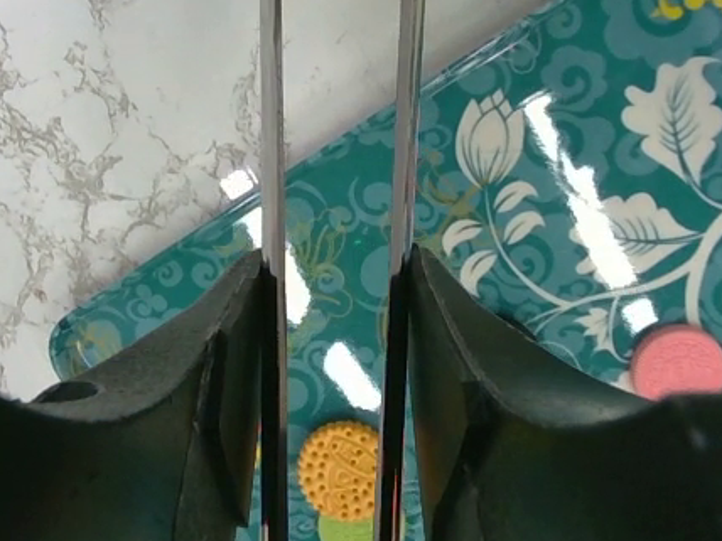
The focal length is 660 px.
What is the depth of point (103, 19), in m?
0.308
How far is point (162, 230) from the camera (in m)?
0.324
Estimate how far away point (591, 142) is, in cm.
30.2
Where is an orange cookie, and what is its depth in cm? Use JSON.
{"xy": [336, 466], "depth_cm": 32.0}
